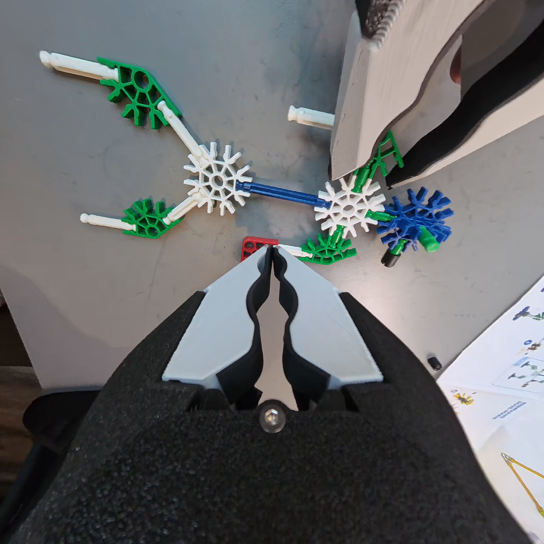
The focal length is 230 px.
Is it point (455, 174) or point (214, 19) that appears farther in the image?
point (455, 174)

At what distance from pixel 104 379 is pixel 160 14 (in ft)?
0.929

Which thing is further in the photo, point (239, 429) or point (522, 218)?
point (522, 218)

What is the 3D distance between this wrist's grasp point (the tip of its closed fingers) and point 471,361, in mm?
233

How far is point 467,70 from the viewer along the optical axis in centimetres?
8.9

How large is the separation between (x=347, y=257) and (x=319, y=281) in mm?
61

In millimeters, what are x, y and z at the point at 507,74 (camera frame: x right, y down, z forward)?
(73, -61, 71)

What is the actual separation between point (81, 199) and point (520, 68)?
20.4cm

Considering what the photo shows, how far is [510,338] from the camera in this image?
21.0 centimetres

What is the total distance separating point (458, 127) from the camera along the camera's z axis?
0.282 feet

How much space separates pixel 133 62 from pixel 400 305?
22.7 centimetres

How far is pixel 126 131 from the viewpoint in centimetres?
12.2

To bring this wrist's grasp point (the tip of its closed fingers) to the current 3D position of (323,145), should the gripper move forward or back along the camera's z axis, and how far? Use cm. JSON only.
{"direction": "back", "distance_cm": 2.6}

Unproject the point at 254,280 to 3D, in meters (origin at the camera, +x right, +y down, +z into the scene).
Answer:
(-0.008, 0.004, 0.103)

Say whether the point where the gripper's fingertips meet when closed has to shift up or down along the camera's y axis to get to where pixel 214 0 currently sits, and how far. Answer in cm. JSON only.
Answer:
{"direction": "up", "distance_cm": 10.1}

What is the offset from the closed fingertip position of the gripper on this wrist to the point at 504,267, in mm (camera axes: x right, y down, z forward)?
(173, 11, 18)

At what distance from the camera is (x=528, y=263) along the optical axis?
0.554 feet

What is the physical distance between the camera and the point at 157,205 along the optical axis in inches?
5.38

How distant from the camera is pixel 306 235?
0.508ft

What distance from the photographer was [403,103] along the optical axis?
0.072 meters

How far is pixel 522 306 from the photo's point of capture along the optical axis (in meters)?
0.191

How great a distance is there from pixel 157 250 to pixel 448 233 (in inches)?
7.08

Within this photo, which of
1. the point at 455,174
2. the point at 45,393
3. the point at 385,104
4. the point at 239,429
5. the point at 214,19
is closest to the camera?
the point at 239,429

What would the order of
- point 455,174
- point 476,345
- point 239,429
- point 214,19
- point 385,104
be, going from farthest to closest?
point 476,345 → point 455,174 → point 214,19 → point 385,104 → point 239,429

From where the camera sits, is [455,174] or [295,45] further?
[455,174]

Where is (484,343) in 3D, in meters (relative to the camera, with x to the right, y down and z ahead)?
(0.198, 0.067, 0.213)
